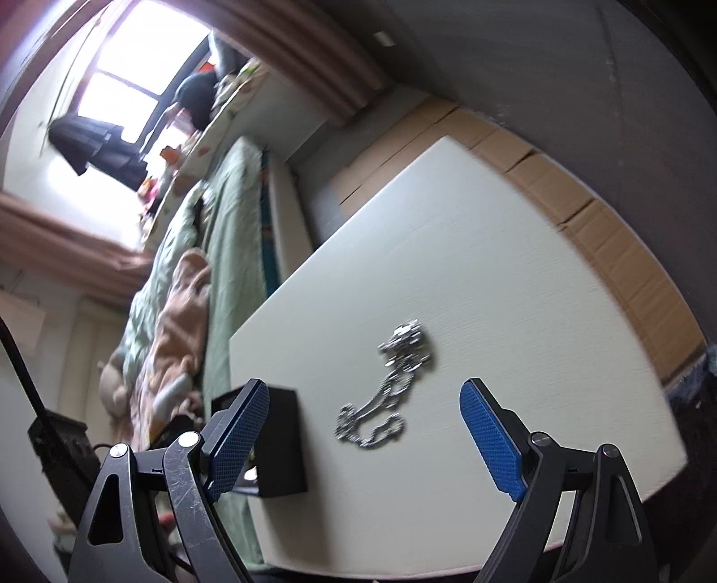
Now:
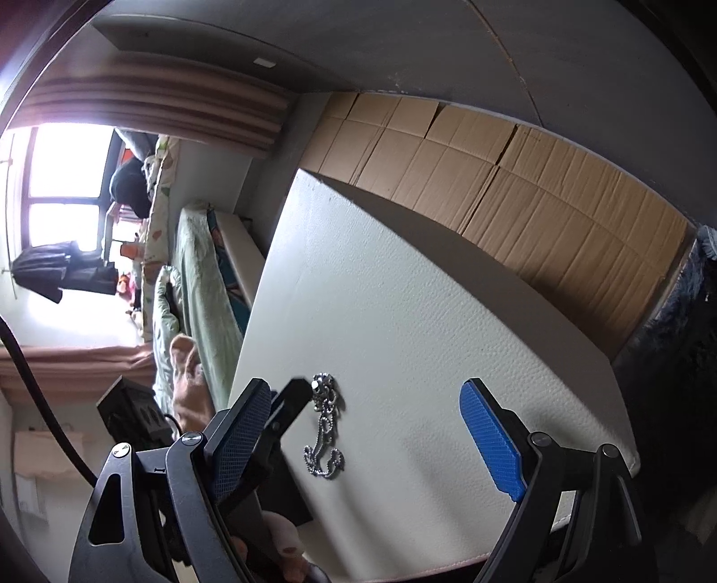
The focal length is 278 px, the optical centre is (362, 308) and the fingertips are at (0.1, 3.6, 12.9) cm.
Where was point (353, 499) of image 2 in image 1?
[392, 476]
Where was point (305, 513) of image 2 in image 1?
[301, 482]
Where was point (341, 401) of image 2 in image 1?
[429, 364]
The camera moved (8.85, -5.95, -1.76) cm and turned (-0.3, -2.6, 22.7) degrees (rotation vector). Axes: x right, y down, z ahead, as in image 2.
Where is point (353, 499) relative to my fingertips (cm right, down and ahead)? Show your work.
Match in image 1: (392, 476)
Lens distortion: too large to triangulate
Depth: about 20.2 cm
Right of the camera: about -0.8 cm
Down from the camera: about 16.7 cm
Offset = (right, down, depth) - fingertips = (-0.8, 16.7, 20.2) - (0.1, 3.6, 12.9) = (-0.9, 13.1, 7.3) cm
Would the fingertips close on that exact spot? no
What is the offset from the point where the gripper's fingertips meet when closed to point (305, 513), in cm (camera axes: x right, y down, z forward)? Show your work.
Match in image 1: (301, 482)
Lens distortion: too large to triangulate
Depth: about 25.5 cm
Right of the camera: about -6.7 cm
Down from the camera: about 23.9 cm
Offset = (right, down, depth) - fingertips = (-6.7, 23.9, 25.5) - (0.1, 3.6, 12.9) = (-6.8, 20.3, 12.6) cm
Would the fingertips close on that exact spot? no
